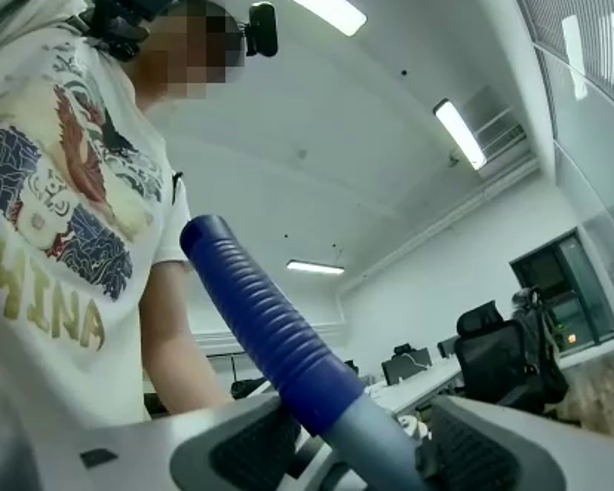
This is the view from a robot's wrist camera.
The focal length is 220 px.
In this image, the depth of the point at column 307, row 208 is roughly 3.80 metres.
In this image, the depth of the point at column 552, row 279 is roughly 2.11 metres.
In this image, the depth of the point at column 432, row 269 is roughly 3.74 metres.
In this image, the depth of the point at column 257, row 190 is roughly 3.34 metres.
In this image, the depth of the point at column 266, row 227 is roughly 4.04 metres.
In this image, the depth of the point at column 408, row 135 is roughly 2.85 metres.
